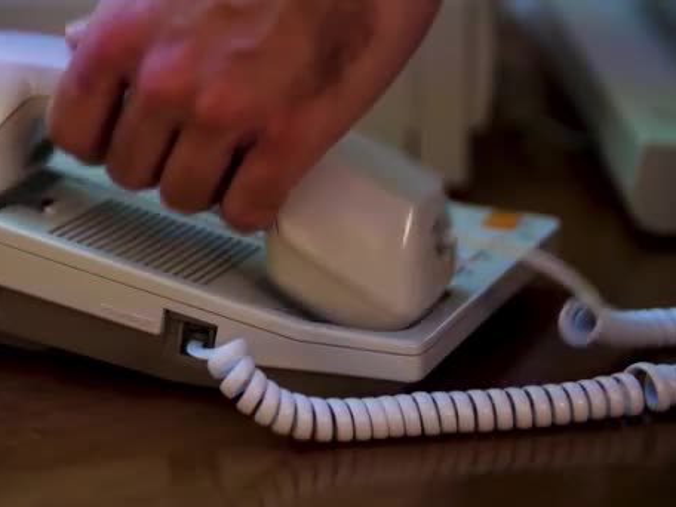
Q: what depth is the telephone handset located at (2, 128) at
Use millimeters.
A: 524mm from the camera.
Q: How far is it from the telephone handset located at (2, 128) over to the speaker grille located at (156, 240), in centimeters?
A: 6.3cm
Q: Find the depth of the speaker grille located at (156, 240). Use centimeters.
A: 53.7cm, roughly.
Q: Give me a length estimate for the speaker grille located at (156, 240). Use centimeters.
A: Approximately 6.8cm.
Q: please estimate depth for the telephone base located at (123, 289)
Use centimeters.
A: The camera is 51.1cm from the telephone base located at (123, 289).
